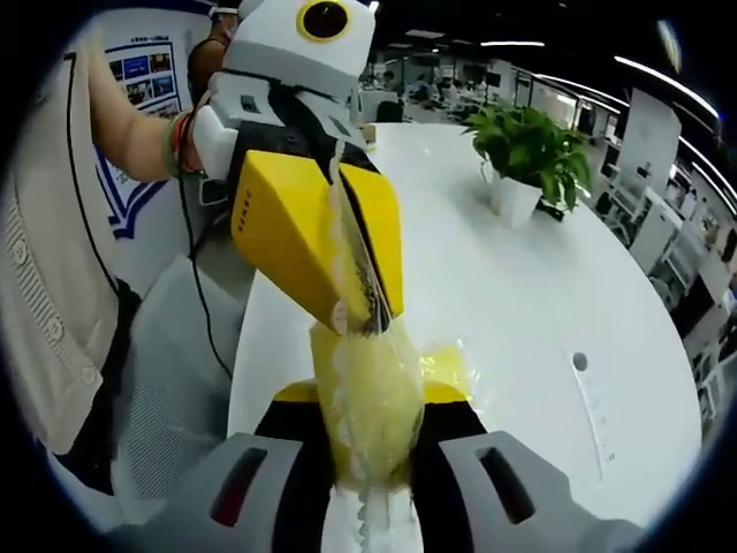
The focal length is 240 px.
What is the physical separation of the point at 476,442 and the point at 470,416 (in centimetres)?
1.5

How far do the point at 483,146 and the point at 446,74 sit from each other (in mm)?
5474

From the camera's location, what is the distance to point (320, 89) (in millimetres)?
104

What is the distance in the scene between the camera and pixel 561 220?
1.971 feet

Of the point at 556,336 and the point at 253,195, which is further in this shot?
the point at 556,336

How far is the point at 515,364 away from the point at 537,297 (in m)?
0.167

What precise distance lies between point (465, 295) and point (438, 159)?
72.1cm

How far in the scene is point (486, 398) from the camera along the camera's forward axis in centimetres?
29.1

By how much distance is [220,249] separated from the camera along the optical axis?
180.4cm

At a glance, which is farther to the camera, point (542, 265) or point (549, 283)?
point (542, 265)

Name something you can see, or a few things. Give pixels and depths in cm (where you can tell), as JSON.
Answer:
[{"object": "potted plant", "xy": [530, 144], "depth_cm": 40.5}, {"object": "yellow silicone block", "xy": [371, 398]}, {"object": "white table", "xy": [518, 288], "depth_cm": 42.7}]

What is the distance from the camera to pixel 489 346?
34.9 cm

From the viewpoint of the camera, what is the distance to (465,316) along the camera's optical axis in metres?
0.394

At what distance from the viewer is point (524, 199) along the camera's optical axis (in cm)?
51.7

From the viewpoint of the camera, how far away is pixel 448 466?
0.146 ft

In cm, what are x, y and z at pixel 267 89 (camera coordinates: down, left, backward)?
(-8.9, 5.0, -8.5)

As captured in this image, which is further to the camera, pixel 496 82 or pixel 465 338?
pixel 496 82

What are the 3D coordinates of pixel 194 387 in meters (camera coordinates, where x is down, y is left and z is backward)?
(0.179, 0.274, -0.275)
